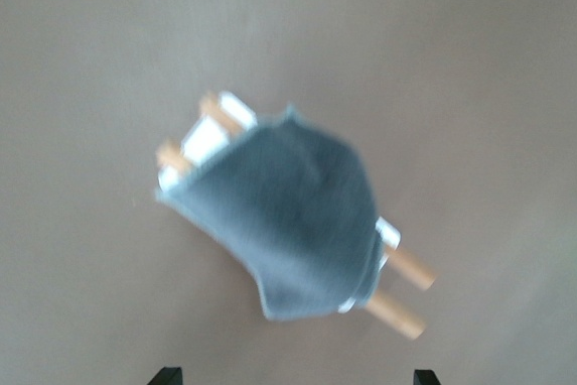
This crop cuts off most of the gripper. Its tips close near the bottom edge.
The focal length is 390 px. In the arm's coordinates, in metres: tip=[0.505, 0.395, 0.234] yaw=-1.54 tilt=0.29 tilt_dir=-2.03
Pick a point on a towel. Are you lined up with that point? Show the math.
Towel: pixel (291, 216)
Spot straight below the gripper: (270, 288)
Gap right in the image ≈ 0.015 m
Gap up in the image ≈ 0.052 m
Image right, in the arm's axes = (cos(yaw), sin(yaw)) = (cos(-1.54), sin(-1.54)) = (0.031, -1.000)
Image up, in the arm's axes = (-sin(yaw), cos(yaw)) = (1.000, 0.031)
Move = gap right · image right + gap up · image up = 0.015 · (0.031, -1.000) + 0.052 · (1.000, 0.031) = (0.052, -0.013) m
New position = tip + move = (0.505, 0.395) + (0.052, -0.013) = (0.557, 0.382) m
Length of the move = √(0.052² + (-0.013)²) = 0.054 m
Lined up (within 0.02 m)? 0.054 ≥ 0.02, so no
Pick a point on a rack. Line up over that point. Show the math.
Rack: pixel (399, 316)
Spot straight below the gripper: (270, 288)
Gap right in the image ≈ 0.106 m
Gap up in the image ≈ -0.045 m
Image right, in the arm's axes = (cos(yaw), sin(yaw)) = (cos(-1.54), sin(-1.54)) = (0.031, -1.000)
Image up, in the arm's axes = (-sin(yaw), cos(yaw)) = (1.000, 0.031)
Move = gap right · image right + gap up · image up = 0.106 · (0.031, -1.000) + (-0.045) · (1.000, 0.031) = (-0.042, -0.107) m
New position = tip + move = (0.505, 0.395) + (-0.042, -0.107) = (0.463, 0.288) m
Length of the move = √((-0.042)² + (-0.107)²) = 0.115 m
Lined up to begin with (within 0.02 m)? 0.115 ≥ 0.02, so no
